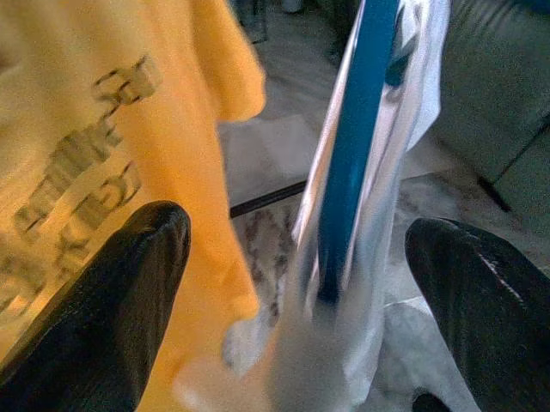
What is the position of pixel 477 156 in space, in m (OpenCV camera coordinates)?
(0.468, -0.122, 0.824)

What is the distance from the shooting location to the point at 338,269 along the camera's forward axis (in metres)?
0.092

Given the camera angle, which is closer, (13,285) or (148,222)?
(148,222)

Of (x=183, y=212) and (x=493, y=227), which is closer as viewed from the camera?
(x=183, y=212)

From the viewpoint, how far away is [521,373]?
0.062 m

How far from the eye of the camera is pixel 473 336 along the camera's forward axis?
0.074 metres

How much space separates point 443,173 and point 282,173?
1.369 ft

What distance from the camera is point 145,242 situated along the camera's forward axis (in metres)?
0.074

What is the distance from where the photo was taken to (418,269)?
0.097 m

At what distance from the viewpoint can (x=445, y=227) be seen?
0.089 metres

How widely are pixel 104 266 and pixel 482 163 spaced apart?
922 millimetres

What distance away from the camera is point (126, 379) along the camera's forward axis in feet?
0.222

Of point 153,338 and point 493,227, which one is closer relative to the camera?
point 153,338

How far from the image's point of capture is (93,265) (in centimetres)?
6.9

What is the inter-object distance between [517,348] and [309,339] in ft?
0.147

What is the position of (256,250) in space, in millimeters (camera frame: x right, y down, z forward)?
(-55, 103, 853)

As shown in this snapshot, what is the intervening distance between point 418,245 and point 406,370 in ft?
2.312
